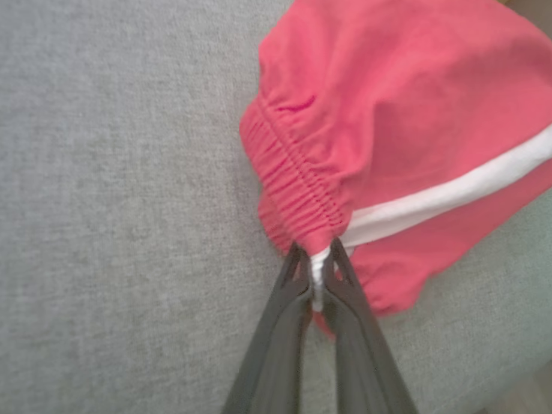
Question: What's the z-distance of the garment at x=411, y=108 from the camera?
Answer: 93 millimeters

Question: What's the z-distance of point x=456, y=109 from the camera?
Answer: 100 millimeters

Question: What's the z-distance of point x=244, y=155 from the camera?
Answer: 131 millimeters

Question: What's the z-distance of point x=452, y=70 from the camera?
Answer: 95 millimeters

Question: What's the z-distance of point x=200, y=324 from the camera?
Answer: 103 millimeters

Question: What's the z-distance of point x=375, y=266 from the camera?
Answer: 104 millimeters

